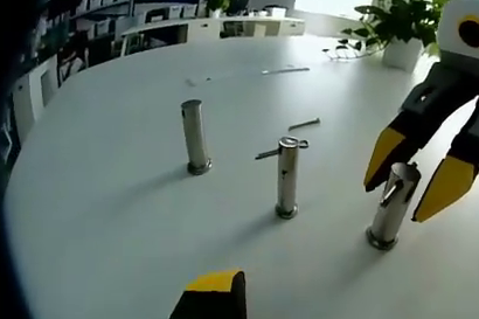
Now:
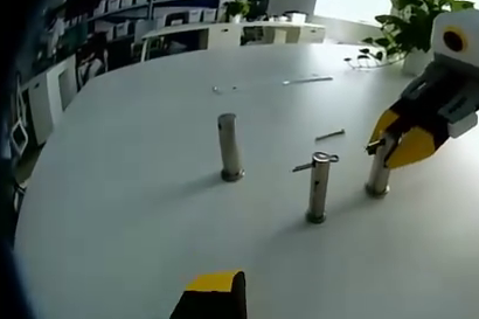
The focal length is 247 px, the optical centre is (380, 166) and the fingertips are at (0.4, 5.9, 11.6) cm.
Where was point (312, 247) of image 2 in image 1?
[283, 242]
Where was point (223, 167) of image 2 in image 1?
[189, 159]
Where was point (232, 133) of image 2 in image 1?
[197, 121]
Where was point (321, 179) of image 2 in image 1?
[290, 168]
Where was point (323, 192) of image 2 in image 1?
[292, 183]
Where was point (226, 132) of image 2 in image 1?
[190, 119]
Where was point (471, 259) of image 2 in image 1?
[458, 256]
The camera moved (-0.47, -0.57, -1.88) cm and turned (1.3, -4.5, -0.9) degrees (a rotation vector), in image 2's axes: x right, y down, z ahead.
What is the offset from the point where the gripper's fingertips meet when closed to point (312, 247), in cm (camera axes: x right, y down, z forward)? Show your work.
In image 1: (283, 242)
Lens distortion: too large to triangulate
Depth by eye ≈ 18.1 cm
Right of the camera ≈ -5.3 cm
Down from the camera ≈ 6.3 cm
From the fingertips = (right, down, depth) - fingertips = (-5.3, 6.3, 18.1) - (0.4, 5.9, 11.6) = (-5.7, 0.4, 6.5) cm
Between the fingers? no
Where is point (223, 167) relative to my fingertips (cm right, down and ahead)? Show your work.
In image 1: (189, 159)
Lens distortion: too large to triangulate
Depth by eye ≈ 21.2 cm
Right of the camera ≈ -15.7 cm
Down from the camera ≈ 0.1 cm
From the fingertips = (right, down, depth) - fingertips = (-15.7, 0.1, 21.2) - (0.4, 5.9, 11.6) = (-16.1, -5.8, 9.6) cm
Between the fingers? no
